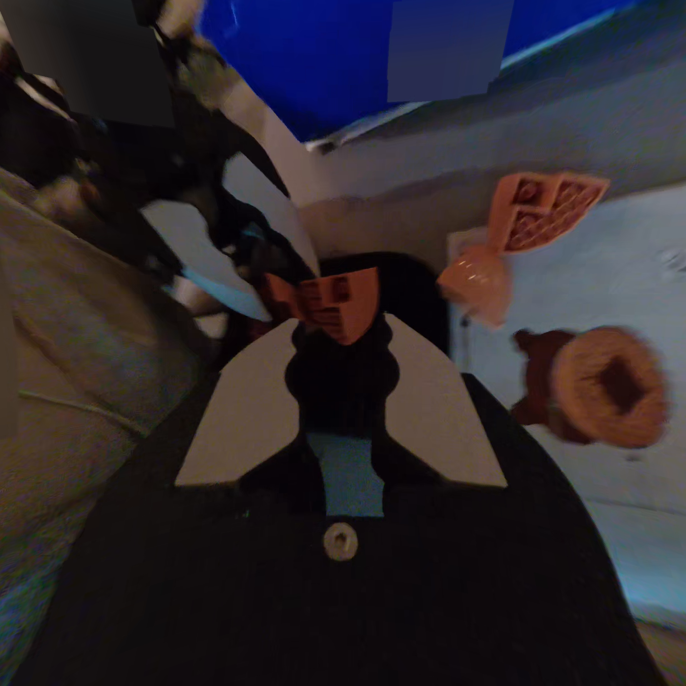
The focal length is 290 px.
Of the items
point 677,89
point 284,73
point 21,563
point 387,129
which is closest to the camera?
point 21,563

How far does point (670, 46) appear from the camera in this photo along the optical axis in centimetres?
15.8

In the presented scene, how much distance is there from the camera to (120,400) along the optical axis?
176mm

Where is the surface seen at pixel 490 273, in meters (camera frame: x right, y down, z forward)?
(0.076, -0.036, 0.148)

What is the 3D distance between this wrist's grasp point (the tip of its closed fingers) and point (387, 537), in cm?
10.4

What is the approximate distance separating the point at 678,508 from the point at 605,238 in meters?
0.128

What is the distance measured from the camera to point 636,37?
0.547 feet

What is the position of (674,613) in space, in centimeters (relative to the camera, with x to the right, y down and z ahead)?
(12.9, 10.6, 11.2)

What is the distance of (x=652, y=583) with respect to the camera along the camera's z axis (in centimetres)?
11.4

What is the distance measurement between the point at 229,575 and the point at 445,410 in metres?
0.060

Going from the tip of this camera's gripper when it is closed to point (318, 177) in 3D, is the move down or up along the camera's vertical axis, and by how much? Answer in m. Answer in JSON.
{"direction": "up", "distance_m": 0.141}

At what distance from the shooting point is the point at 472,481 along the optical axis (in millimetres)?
62

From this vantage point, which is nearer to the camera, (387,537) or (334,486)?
(387,537)

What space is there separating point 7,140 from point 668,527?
1.287 m

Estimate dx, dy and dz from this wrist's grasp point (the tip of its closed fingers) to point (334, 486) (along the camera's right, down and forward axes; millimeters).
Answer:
(-5, 105, 46)

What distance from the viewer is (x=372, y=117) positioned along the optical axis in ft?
0.786

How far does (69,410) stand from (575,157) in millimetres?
318

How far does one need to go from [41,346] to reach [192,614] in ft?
0.612

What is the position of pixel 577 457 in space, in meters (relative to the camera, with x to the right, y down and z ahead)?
(0.111, 0.054, 0.136)

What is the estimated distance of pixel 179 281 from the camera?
0.279m

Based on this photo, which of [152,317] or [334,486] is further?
[152,317]

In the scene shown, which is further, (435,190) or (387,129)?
(387,129)

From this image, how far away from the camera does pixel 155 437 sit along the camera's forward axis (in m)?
0.071

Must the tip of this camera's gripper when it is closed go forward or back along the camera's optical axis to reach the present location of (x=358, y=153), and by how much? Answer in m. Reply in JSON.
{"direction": "forward", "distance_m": 0.103}

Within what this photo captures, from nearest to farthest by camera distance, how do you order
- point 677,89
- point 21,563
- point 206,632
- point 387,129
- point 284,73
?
point 206,632 < point 21,563 < point 677,89 < point 284,73 < point 387,129

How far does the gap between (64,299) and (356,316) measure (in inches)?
6.71

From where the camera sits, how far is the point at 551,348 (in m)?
0.153
